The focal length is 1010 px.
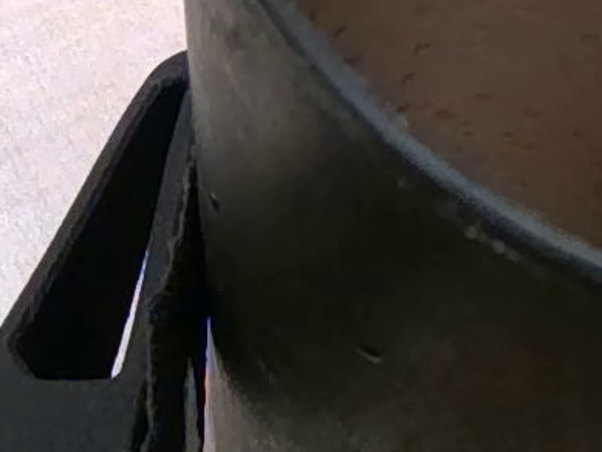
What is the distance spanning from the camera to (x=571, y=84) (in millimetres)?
133

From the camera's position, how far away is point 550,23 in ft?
0.42

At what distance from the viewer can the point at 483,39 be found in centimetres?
13.5

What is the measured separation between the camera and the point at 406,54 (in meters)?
0.14
